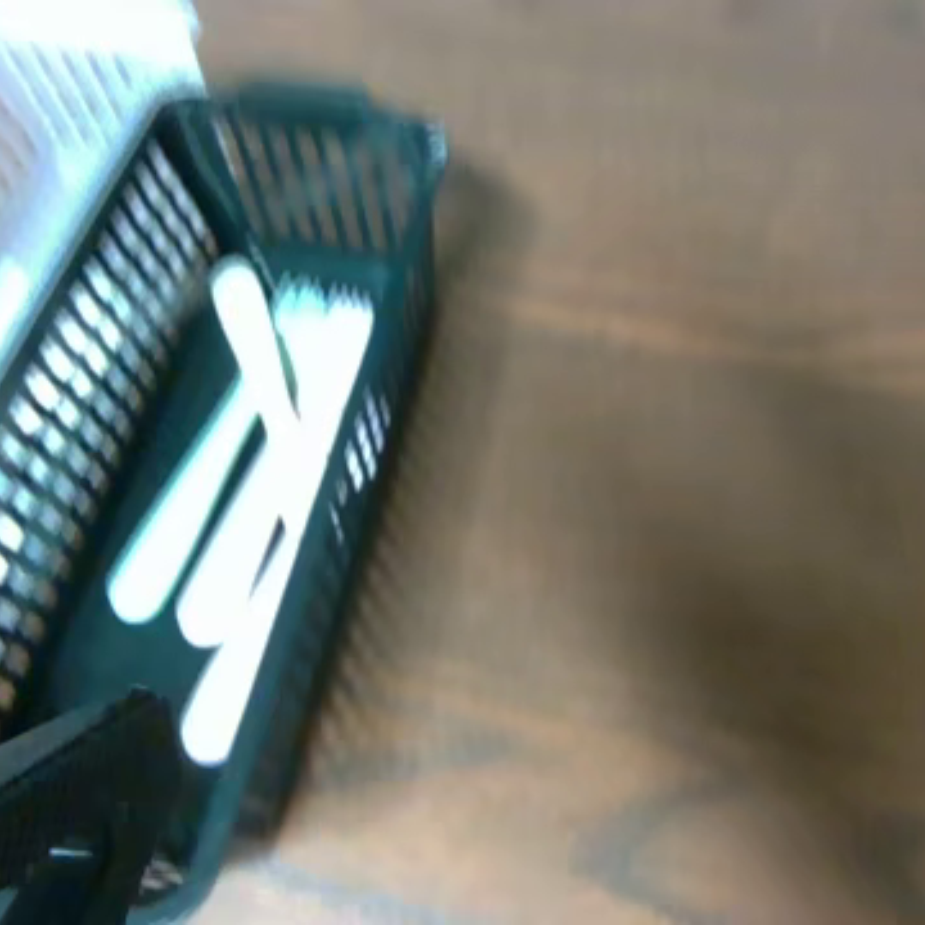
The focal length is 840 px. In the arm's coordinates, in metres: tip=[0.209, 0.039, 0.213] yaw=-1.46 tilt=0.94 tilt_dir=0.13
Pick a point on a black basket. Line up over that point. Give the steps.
Black basket: at (278, 176)
Where the gripper would land: (579, 876)
Error right in the picture ≈ -0.129 m
Error up in the picture ≈ 0.271 m
Picture right, in the arm's axes = (cos(yaw), sin(yaw)) = (cos(-1.46), sin(-1.46)) = (0.111, -0.994)
Picture up, in the arm's axes = (-sin(yaw), cos(yaw)) = (0.994, 0.111)
Move = error right × picture right + error up × picture up = -0.129 × (0.111, -0.994) + 0.271 × (0.994, 0.111) = (0.255, 0.158) m
New position = tip + move = (0.209, 0.039) + (0.255, 0.158) = (0.464, 0.197) m
Distance to move = √(0.255² + 0.158²) = 0.300 m
Lined up before moving (within 0.02 m)? 0.300 ≥ 0.02, so no
